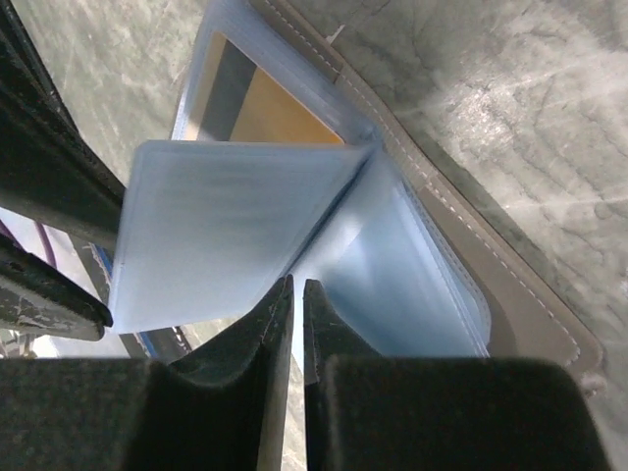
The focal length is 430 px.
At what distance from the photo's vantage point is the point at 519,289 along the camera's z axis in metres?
0.11

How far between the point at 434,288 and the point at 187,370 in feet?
0.23

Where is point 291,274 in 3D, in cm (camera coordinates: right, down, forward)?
(-0.8, 1.4, 15.0)

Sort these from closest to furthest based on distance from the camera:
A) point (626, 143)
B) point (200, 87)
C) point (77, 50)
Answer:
1. point (626, 143)
2. point (200, 87)
3. point (77, 50)

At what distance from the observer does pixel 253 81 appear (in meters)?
0.12

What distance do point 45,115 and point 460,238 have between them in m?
0.11

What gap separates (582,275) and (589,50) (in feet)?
0.16

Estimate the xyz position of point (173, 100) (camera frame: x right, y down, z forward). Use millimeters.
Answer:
(-66, -63, 197)

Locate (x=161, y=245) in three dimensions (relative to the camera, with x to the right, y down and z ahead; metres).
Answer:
(-0.037, 0.003, 0.104)

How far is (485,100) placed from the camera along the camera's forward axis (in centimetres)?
10.1

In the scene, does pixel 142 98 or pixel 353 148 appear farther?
pixel 142 98

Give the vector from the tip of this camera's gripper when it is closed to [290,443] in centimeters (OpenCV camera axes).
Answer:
(-0.6, 9.2, 7.6)

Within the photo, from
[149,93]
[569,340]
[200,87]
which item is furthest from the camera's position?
[149,93]

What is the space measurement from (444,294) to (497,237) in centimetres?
2.0

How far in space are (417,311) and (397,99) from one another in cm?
5.9

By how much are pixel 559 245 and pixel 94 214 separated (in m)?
0.12

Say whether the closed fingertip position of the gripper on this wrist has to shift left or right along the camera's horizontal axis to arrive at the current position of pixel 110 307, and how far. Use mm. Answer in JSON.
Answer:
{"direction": "left", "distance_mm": 47}

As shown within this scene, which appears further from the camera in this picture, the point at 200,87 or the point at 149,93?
the point at 149,93

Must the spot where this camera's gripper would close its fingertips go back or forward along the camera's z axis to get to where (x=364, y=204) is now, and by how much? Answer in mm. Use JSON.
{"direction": "back", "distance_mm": 23}

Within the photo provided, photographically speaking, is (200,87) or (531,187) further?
(200,87)

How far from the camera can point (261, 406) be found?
0.228 feet

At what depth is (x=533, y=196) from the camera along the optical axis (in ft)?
0.33

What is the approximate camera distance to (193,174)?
0.09 metres

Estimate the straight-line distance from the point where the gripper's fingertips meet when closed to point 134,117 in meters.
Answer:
0.15

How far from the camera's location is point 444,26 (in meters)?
0.10

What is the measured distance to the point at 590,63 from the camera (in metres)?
0.09

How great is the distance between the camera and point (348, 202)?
0.425ft
